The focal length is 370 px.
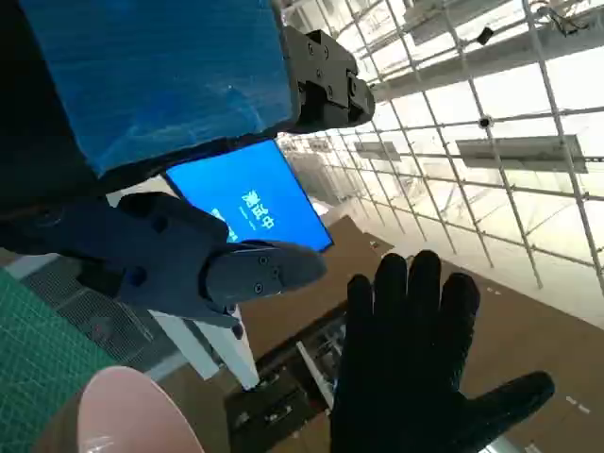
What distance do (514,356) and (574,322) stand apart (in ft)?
1.68

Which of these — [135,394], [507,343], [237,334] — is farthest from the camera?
[507,343]

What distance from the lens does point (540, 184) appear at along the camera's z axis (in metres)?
3.09

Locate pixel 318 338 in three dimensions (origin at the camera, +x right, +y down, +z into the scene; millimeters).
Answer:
(169, 1043, 3527)

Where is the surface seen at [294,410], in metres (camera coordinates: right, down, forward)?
(-0.046, 1.425, 2.896)

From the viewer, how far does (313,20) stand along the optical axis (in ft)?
15.82

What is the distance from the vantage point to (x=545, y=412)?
2051 millimetres

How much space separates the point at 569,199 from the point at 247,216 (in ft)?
9.29

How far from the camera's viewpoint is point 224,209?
118.7 centimetres

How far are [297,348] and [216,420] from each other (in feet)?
3.15

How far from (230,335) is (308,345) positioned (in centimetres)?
246.5

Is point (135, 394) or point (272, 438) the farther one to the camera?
point (272, 438)

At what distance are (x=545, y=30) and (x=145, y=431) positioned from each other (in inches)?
117.61

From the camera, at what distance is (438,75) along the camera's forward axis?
3429 mm

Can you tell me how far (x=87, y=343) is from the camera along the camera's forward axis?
50.1cm

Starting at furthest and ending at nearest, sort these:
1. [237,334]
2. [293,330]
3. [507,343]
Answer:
[293,330] > [507,343] > [237,334]

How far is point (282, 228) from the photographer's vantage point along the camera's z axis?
130.0 cm

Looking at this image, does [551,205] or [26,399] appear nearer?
[26,399]

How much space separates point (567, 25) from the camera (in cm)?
218.3

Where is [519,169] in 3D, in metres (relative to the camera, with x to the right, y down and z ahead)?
(1.891, -0.514, 3.174)

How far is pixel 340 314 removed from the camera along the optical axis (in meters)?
3.57

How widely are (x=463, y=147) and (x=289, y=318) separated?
2409 millimetres

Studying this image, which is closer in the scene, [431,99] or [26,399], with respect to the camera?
[26,399]
